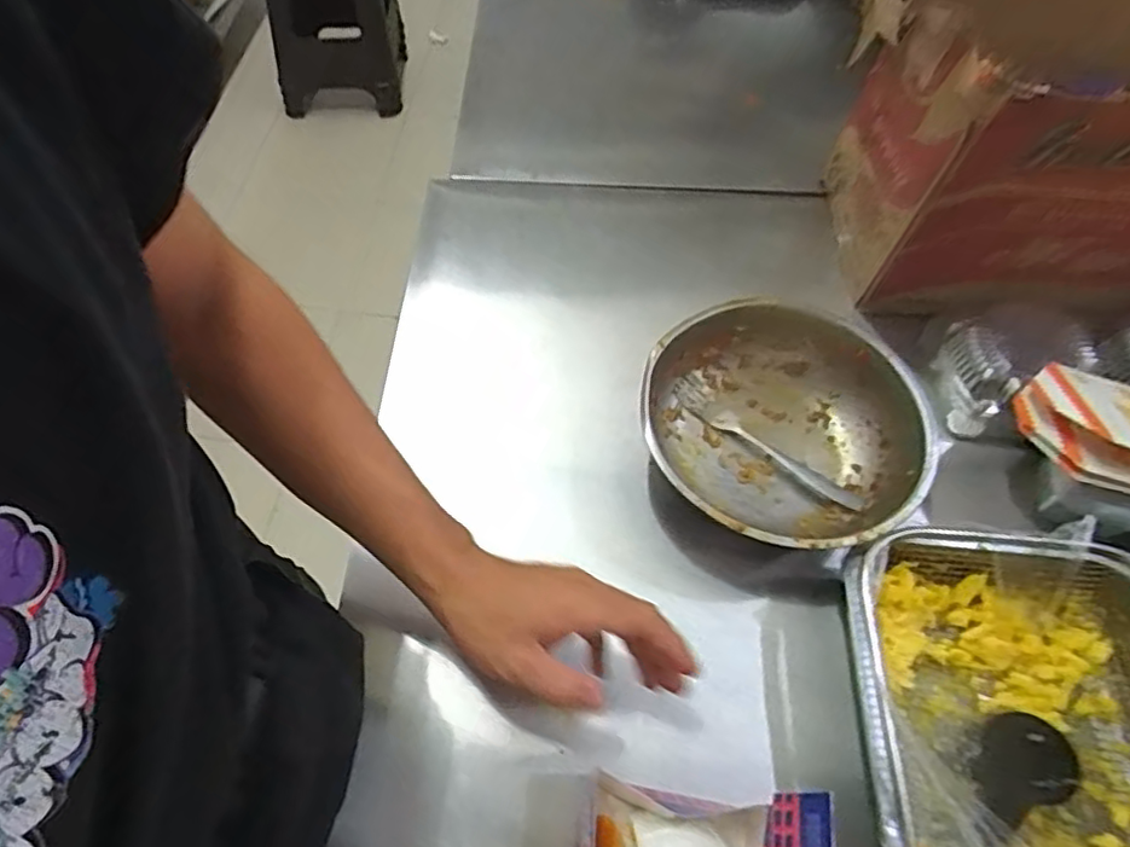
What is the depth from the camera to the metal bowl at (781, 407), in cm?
58.6
